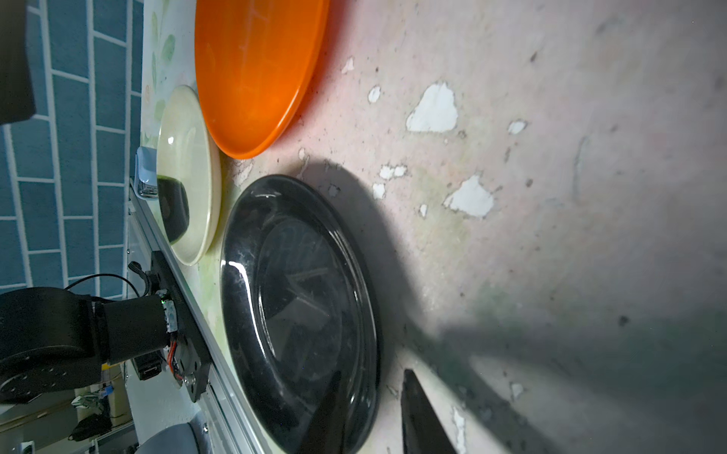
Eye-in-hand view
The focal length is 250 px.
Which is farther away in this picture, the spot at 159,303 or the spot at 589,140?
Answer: the spot at 159,303
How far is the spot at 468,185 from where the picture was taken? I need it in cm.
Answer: 9.3 centimetres
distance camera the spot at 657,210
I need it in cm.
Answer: 6.5 centimetres
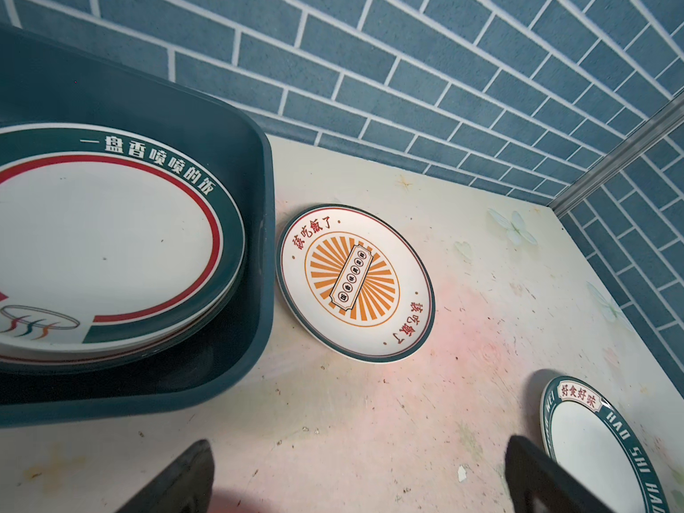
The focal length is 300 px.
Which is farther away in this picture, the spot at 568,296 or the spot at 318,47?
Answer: the spot at 568,296
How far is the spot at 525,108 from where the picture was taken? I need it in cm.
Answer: 50.0 centimetres
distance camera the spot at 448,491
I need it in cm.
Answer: 23.6 centimetres
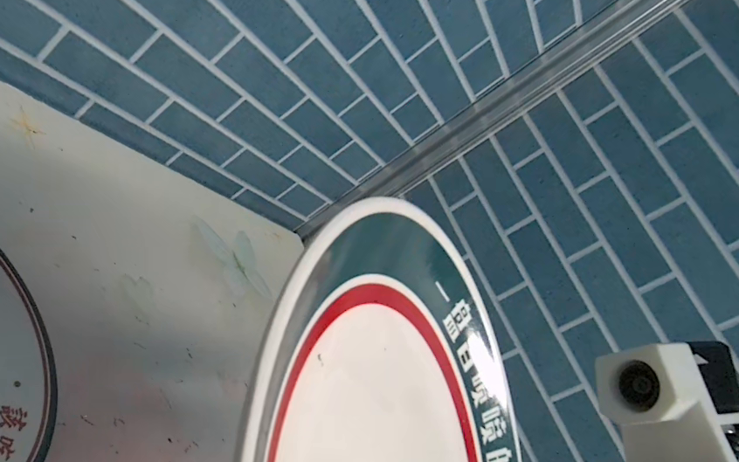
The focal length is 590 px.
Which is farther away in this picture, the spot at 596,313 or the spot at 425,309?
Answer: the spot at 596,313
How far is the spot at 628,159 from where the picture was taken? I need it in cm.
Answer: 78.7 centimetres
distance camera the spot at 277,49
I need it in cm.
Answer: 56.4 centimetres
